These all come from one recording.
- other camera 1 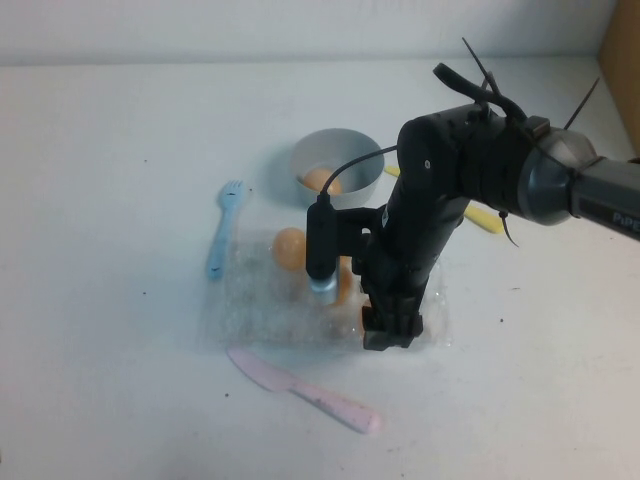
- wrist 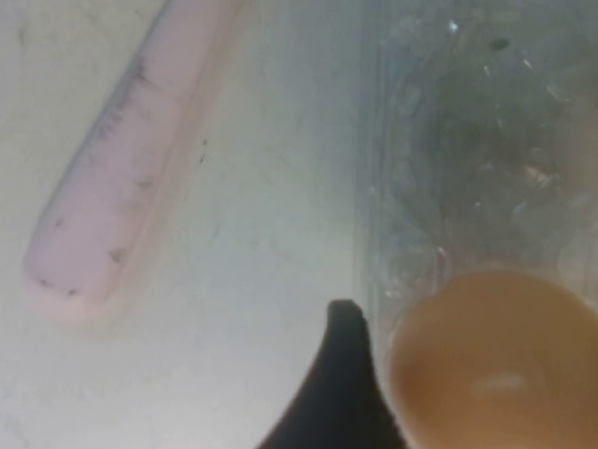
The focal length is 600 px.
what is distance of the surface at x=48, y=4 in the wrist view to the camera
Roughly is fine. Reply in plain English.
In camera coordinates, the surface at x=48, y=4 in the wrist view has a depth of 14 centimeters.
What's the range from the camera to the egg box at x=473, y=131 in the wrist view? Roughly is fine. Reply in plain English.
The distance from the camera to the egg box at x=473, y=131 in the wrist view is 15 centimeters.
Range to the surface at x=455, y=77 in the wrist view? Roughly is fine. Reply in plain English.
The z-distance from the camera to the surface at x=455, y=77 in the wrist view is 14 centimeters.
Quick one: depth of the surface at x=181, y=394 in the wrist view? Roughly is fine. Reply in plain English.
The camera is separated from the surface at x=181, y=394 in the wrist view by 16 centimeters.
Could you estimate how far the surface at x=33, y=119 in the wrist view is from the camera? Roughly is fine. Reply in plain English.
The surface at x=33, y=119 in the wrist view lies at roughly 14 centimeters from the camera.
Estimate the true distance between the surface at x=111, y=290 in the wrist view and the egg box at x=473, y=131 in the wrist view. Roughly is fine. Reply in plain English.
The Euclidean distance from the surface at x=111, y=290 in the wrist view to the egg box at x=473, y=131 in the wrist view measures 10 centimeters.
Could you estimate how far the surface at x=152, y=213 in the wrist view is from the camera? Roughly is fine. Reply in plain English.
The distance between the lens and the surface at x=152, y=213 in the wrist view is 15 centimeters.
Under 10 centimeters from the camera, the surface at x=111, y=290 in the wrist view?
No
